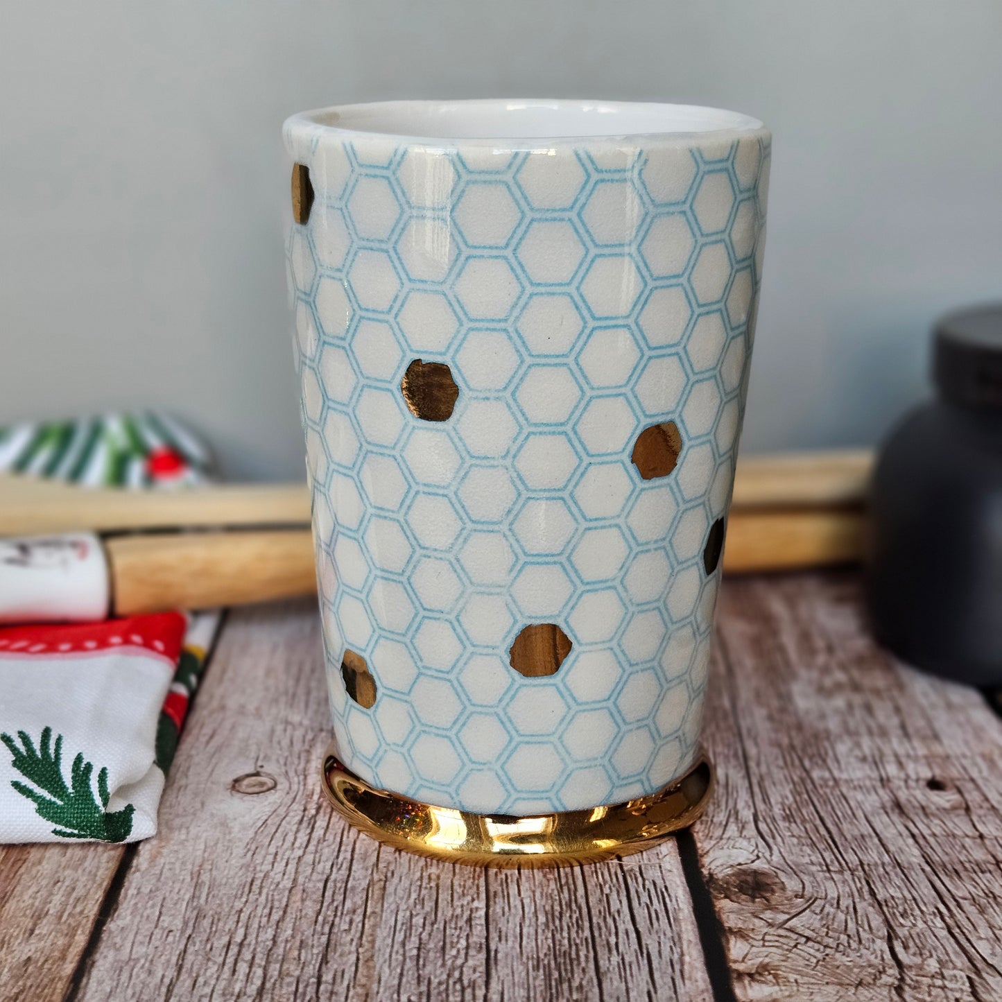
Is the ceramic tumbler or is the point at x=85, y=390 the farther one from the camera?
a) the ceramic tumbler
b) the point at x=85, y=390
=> b) the point at x=85, y=390
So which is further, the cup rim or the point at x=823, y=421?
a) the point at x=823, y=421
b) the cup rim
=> a) the point at x=823, y=421
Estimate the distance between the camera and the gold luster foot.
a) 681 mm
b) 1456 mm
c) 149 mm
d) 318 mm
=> d) 318 mm
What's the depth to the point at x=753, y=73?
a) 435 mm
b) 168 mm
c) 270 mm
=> a) 435 mm
